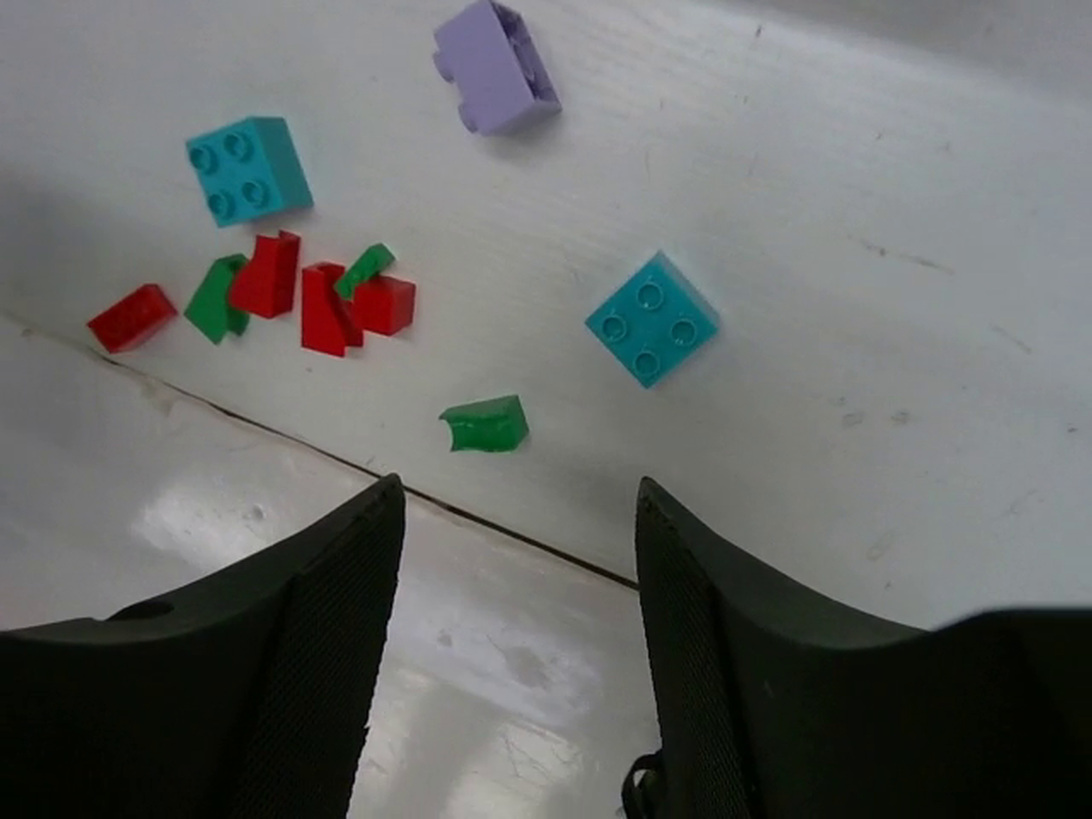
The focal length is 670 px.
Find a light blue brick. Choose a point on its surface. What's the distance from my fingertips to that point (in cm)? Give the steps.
Where the fingertips would meet: pixel (518, 494), depth: about 14.9 cm
Light blue brick: pixel (657, 319), depth: about 21.8 cm
Ahead = object depth - fingertip depth = 21.8 - 14.9 = 6.9 cm
Right of the fingertips: about 4.3 cm
Down from the fingertips: about -4.9 cm
Straight-line distance = sqrt(ahead^2 + right^2 + down^2) = sqrt(6.9^2 + 4.3^2 + (-4.9)^2) = 9.5 cm
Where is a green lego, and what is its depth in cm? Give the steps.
Pixel: (490, 425)
Edge pixels: (452, 434), (526, 420)
Apparent span = sqrt((526 - 452)^2 + (434 - 420)^2) = 75 px
True span: about 3.0 cm
Depth = focal length * true span / apparent span = 670 * 3.0 / 75 = 26.8 cm
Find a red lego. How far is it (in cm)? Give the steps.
Pixel: (139, 316)
Edge pixels: (101, 342), (166, 298)
Apparent span = sqrt((166 - 101)^2 + (342 - 298)^2) = 78 px
True span: about 3.5 cm
Depth = focal length * true span / apparent span = 670 * 3.5 / 78 = 30.1 cm
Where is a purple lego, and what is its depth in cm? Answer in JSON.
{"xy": [487, 55], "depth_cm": 18.9}
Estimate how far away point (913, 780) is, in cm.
4.3
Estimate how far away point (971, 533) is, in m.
0.24
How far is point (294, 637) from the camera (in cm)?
8.6
